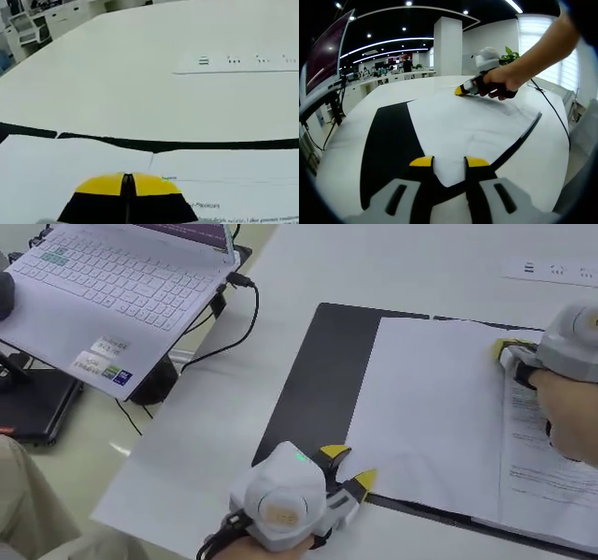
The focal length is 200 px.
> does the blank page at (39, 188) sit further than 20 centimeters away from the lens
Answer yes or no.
No
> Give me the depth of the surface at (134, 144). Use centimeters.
Approximately 17 centimeters
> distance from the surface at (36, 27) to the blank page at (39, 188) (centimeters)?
Approximately 303 centimeters
